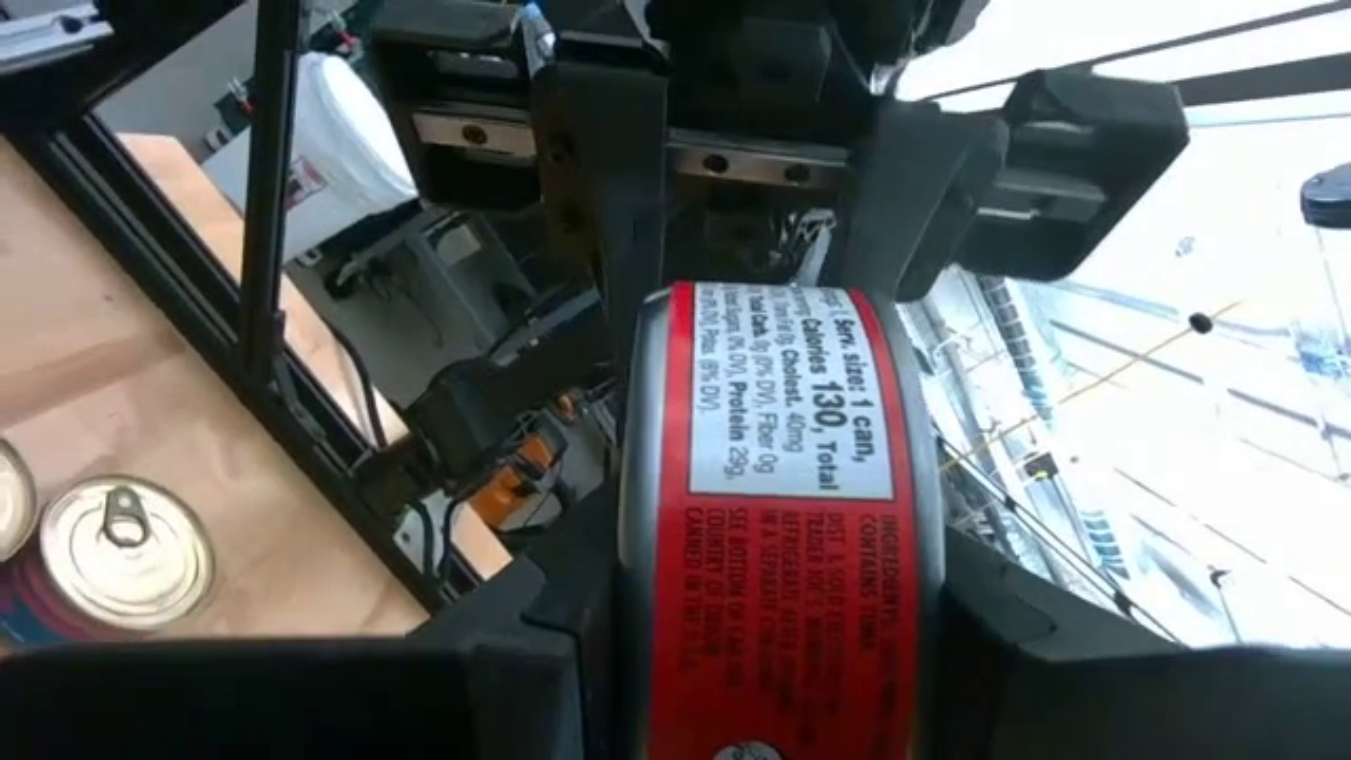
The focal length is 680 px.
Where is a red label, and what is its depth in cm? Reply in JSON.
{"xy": [786, 644], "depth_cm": 7.0}
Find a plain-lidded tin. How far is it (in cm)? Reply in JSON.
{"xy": [106, 581], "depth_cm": 31.7}
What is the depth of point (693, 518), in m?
0.074
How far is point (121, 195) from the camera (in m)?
0.503
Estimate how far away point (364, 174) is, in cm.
197.4
